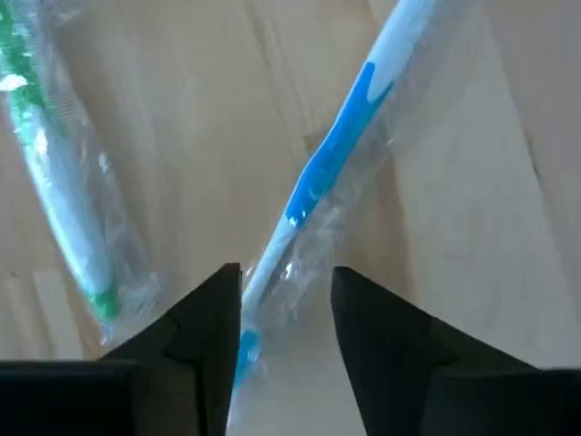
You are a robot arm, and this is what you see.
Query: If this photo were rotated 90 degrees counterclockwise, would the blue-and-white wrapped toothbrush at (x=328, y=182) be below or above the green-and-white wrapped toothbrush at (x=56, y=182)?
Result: above
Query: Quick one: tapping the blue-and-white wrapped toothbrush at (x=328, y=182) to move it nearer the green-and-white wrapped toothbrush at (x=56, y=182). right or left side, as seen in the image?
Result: right
